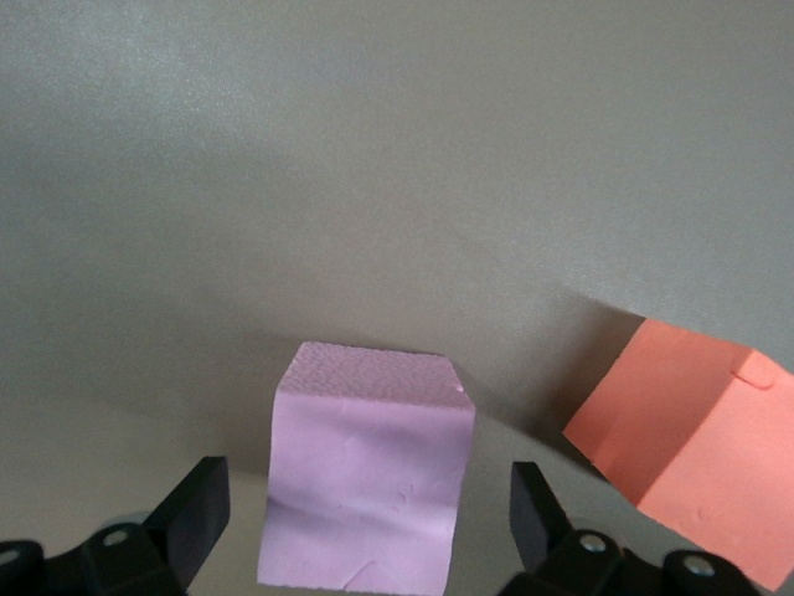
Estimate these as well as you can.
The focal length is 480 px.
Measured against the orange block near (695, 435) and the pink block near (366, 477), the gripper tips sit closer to the pink block.
